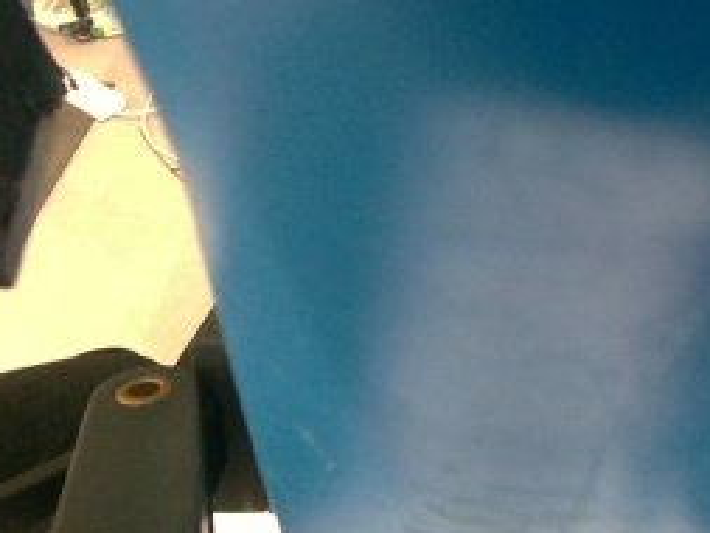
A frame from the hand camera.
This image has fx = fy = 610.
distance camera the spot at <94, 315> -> 1.26 m.
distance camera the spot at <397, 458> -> 0.07 m.
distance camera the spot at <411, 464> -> 0.07 m.
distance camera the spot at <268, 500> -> 0.09 m.
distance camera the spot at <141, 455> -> 0.07 m.
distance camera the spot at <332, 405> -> 0.07 m.
